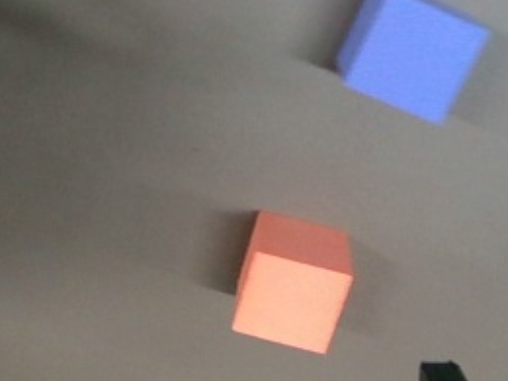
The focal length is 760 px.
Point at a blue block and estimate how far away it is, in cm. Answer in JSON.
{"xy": [409, 51], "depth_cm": 42.0}
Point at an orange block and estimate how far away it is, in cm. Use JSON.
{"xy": [296, 276], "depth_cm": 46.8}
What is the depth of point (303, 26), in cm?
48.0
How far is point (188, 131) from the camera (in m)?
0.507
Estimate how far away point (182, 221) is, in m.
0.529
